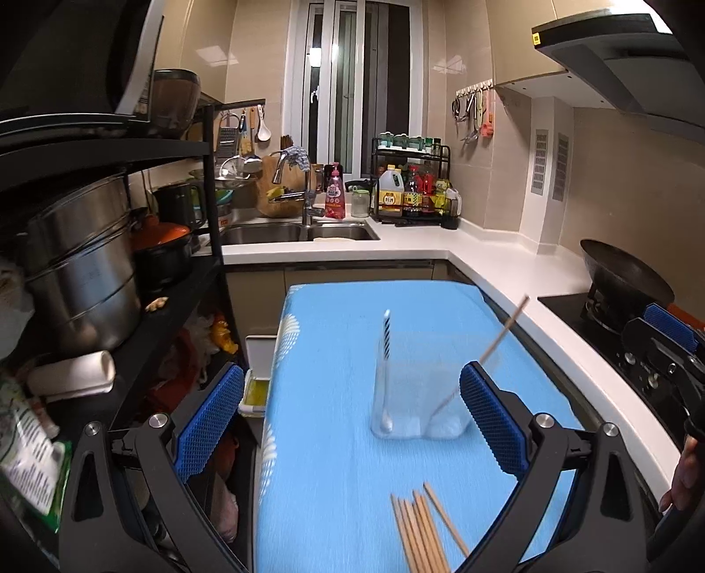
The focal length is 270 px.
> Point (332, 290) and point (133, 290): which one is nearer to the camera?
Point (133, 290)
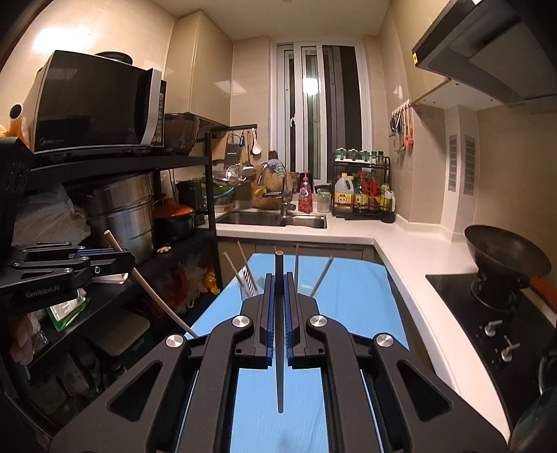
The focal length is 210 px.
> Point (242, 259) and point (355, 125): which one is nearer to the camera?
Point (242, 259)
